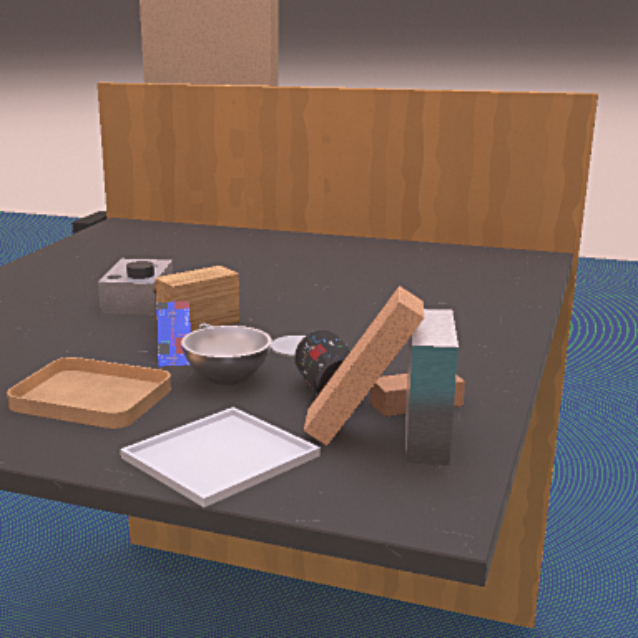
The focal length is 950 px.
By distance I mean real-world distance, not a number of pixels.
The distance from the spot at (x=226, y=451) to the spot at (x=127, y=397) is 216 millimetres.
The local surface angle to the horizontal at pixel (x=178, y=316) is 32°.
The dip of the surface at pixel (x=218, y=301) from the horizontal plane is 90°.
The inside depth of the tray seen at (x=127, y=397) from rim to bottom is 20 millimetres.
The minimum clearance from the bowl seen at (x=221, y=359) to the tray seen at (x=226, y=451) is 72 millimetres.
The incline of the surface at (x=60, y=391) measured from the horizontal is 0°.
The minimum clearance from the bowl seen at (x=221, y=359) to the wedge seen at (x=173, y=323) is 36 millimetres.
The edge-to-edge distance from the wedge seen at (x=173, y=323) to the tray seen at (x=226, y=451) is 192 millimetres.
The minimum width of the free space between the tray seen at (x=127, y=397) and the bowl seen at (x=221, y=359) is 31 millimetres.
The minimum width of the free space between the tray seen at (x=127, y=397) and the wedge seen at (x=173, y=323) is 59 millimetres.
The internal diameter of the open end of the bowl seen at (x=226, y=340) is 118 millimetres.
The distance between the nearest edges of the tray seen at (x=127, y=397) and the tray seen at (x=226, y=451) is 69 millimetres.
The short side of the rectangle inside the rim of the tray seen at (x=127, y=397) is 149 millimetres.
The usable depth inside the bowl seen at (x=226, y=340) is 55 millimetres.
